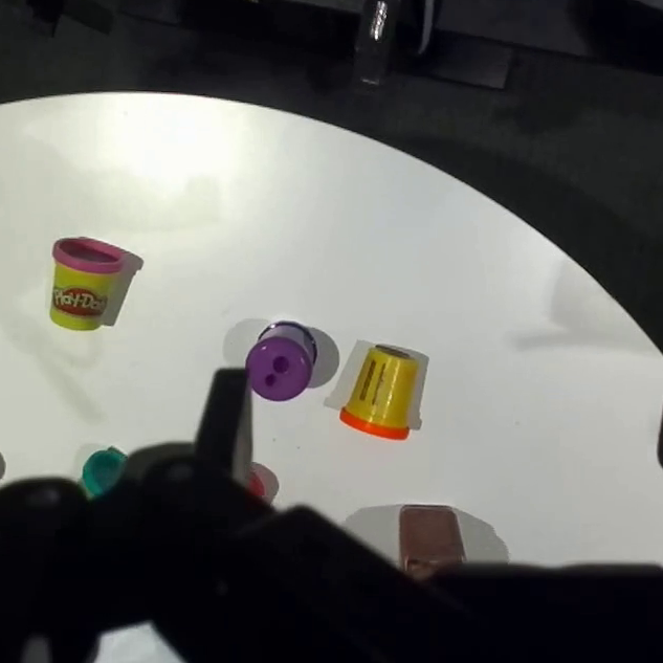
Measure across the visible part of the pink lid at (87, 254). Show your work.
Real size ≈ 5.1 cm
Opposite edges: (54, 248), (123, 262)
Apparent size = √((123 - 54)² + (262 - 248)²) = 70 px
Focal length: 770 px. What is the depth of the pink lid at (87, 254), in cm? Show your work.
Depth = focal length · real size / apparent size = 770 · 5.1 / 70 = 56.1 cm
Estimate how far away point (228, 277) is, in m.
0.570
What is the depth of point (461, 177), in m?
1.334
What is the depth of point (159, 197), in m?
0.563
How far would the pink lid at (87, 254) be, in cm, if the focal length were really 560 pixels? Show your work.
Depth = focal length · real size / apparent size = 560 · 5.1 / 70 = 40.8 cm
